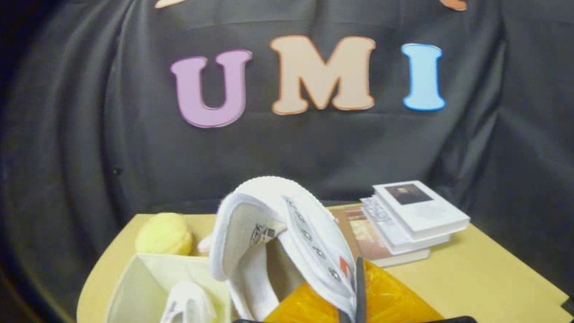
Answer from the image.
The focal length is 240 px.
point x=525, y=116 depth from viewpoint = 60 centimetres.
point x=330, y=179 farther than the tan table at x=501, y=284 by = 65 centimetres.
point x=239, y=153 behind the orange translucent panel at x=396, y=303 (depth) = 81 centimetres.
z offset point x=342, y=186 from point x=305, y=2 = 26 centimetres.
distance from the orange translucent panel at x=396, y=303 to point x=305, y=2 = 94 centimetres.
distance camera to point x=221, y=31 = 72 centimetres.
